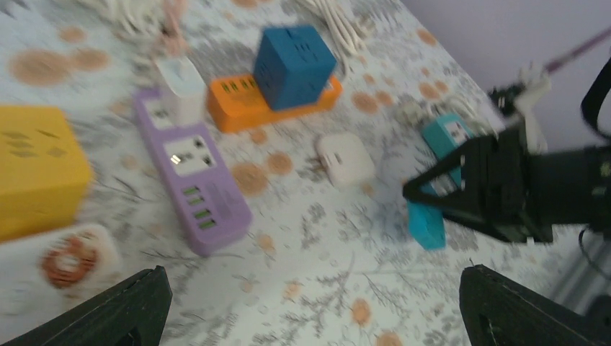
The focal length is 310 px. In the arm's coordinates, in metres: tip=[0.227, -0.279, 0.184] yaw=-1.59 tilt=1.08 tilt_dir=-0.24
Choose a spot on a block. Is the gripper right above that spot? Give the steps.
Block: pixel (45, 172)
Where the gripper would land: (225, 343)
Error right in the image ≈ -0.119 m
Error up in the image ≈ 0.070 m
Image right, in the arm's axes = (cos(yaw), sin(yaw)) = (cos(-1.59), sin(-1.59)) = (-0.019, -1.000)
Image up, in the arm's axes = (-sin(yaw), cos(yaw)) = (1.000, -0.019)
Move = error right * image right + error up * image up = -0.119 * (-0.019, -1.000) + 0.070 * (1.000, -0.019) = (0.072, 0.118) m
Goal = tip + move = (0.227, -0.279) + (0.072, 0.118) = (0.299, -0.161) m
Length of the move = sqrt(0.072^2 + 0.118^2) = 0.138 m
Lined up (within 0.02 m)? 0.138 >= 0.02, so no
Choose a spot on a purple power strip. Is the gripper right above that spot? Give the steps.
Purple power strip: pixel (210, 205)
Where the gripper would land: (225, 343)
Error right in the image ≈ -0.030 m
Error up in the image ≈ 0.094 m
Image right, in the arm's axes = (cos(yaw), sin(yaw)) = (cos(-1.59), sin(-1.59)) = (-0.019, -1.000)
Image up, in the arm's axes = (-sin(yaw), cos(yaw)) = (1.000, -0.019)
Move = error right * image right + error up * image up = -0.030 * (-0.019, -1.000) + 0.094 * (1.000, -0.019) = (0.095, 0.028) m
Goal = tip + move = (0.227, -0.279) + (0.095, 0.028) = (0.322, -0.251) m
Length of the move = sqrt(0.095^2 + 0.028^2) = 0.099 m
Lined up (within 0.02 m)? 0.099 >= 0.02, so no
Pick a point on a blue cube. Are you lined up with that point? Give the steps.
Blue cube: pixel (295, 61)
Where the gripper would land: (225, 343)
Error right in the image ≈ 0.018 m
Error up in the image ≈ 0.219 m
Image right, in the arm's axes = (cos(yaw), sin(yaw)) = (cos(-1.59), sin(-1.59)) = (-0.019, -1.000)
Image up, in the arm's axes = (-sin(yaw), cos(yaw)) = (1.000, -0.019)
Move = error right * image right + error up * image up = 0.018 * (-0.019, -1.000) + 0.219 * (1.000, -0.019) = (0.219, -0.022) m
Goal = tip + move = (0.227, -0.279) + (0.219, -0.022) = (0.446, -0.301) m
Length of the move = sqrt(0.219^2 + (-0.022)^2) = 0.220 m
Lined up (within 0.02 m)? 0.220 >= 0.02, so no
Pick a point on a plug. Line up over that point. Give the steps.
Plug: pixel (183, 86)
Where the gripper would land: (225, 343)
Error right in the image ≈ -0.069 m
Error up in the image ≈ 0.173 m
Image right, in the arm's axes = (cos(yaw), sin(yaw)) = (cos(-1.59), sin(-1.59)) = (-0.019, -1.000)
Image up, in the arm's axes = (-sin(yaw), cos(yaw)) = (1.000, -0.019)
Move = error right * image right + error up * image up = -0.069 * (-0.019, -1.000) + 0.173 * (1.000, -0.019) = (0.174, 0.066) m
Goal = tip + move = (0.227, -0.279) + (0.174, 0.066) = (0.401, -0.213) m
Length of the move = sqrt(0.174^2 + 0.066^2) = 0.186 m
Lined up already (within 0.02 m)? 0.186 >= 0.02, so no
